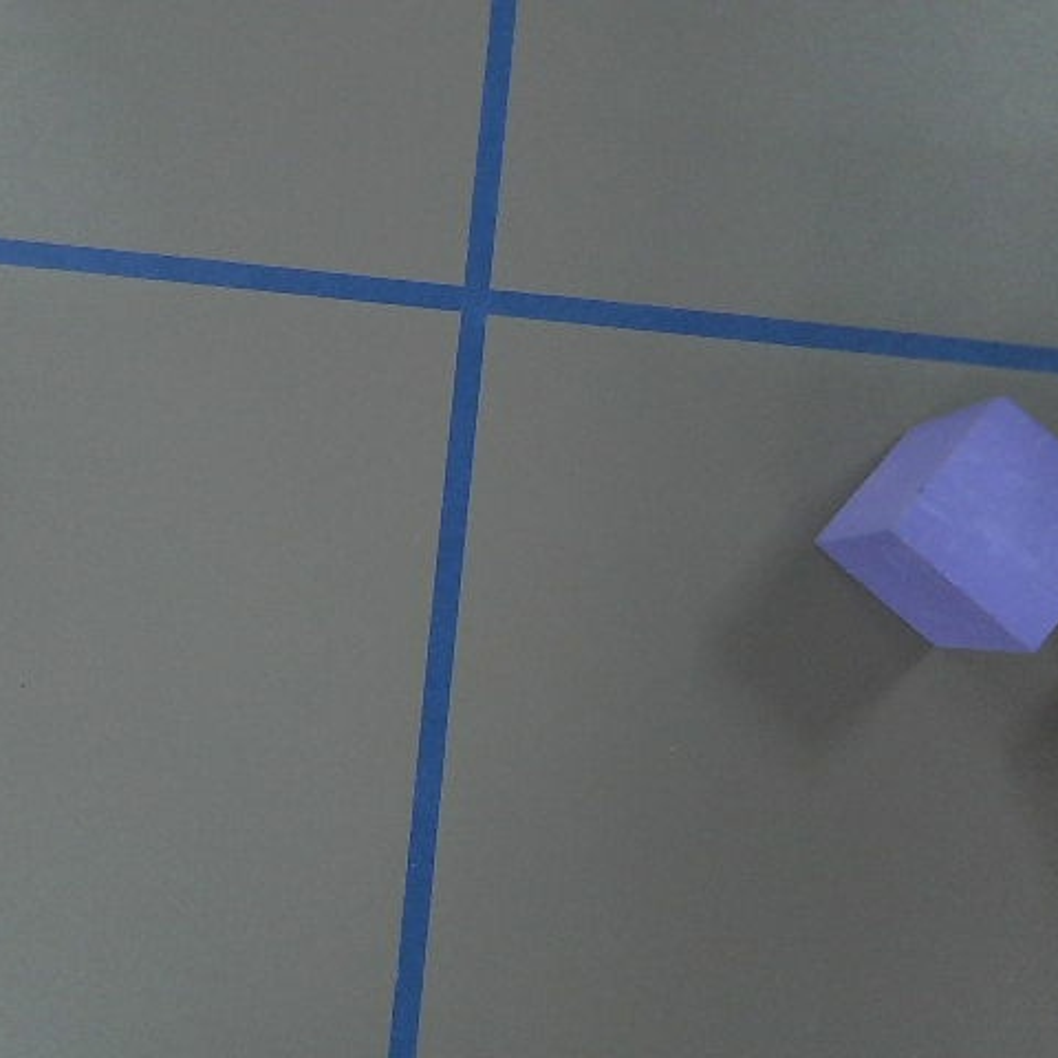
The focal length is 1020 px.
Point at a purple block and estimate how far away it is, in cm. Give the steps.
Position in the image: (973, 523)
Edges: (905, 620), (1057, 440)
Size in the image = √((1057 - 905)² + (620 - 440)²) = 236 px
Actual size ≈ 7.9 cm
Depth = focal length × actual size / size in the image = 1020 × 7.9 / 236 = 34.1 cm
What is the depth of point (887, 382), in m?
0.390
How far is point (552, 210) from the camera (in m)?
0.392
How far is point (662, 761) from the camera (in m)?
0.379
